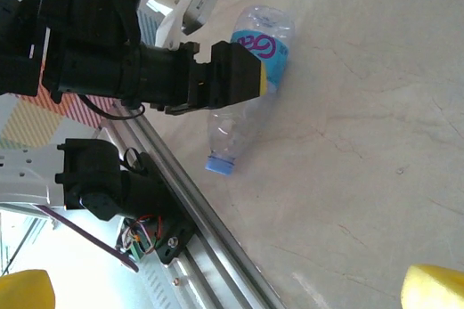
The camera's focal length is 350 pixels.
[request] Estimate the distance from the fingertips to the blue-labelled bottle. Tell me briefly.
[reply] Close to 14.4 inches.
